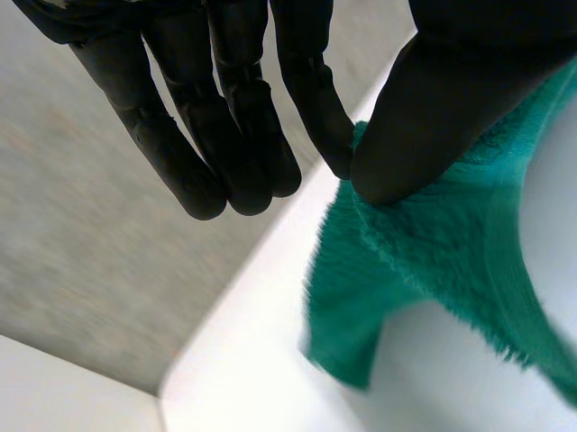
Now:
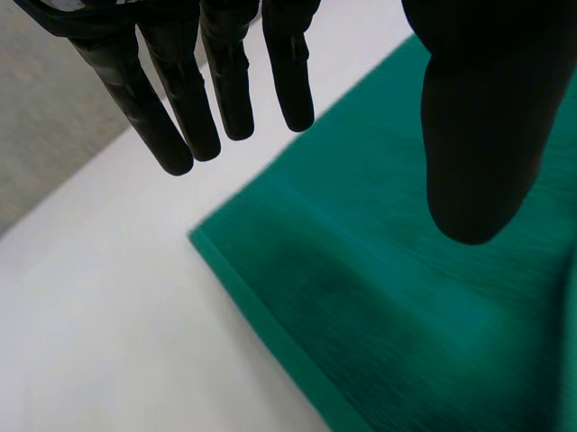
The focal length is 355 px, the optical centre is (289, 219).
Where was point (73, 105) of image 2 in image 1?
[205, 260]
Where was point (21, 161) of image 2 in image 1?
[174, 312]
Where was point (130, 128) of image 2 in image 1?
[247, 265]
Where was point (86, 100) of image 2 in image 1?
[213, 253]
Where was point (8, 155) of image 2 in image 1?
[166, 309]
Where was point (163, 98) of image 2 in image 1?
[268, 235]
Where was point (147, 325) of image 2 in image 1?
out of view
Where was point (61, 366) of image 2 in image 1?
out of view
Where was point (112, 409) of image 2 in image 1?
out of view
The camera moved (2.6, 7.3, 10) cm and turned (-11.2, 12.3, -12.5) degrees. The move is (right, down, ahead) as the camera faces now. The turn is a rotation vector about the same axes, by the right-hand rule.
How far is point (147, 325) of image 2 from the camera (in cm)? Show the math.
Match in image 1: out of view, so can't triangulate
Depth by eye ≈ 28.9 cm
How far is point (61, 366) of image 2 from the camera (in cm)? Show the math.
Match in image 1: out of view, so can't triangulate
Depth by eye ≈ 30.3 cm
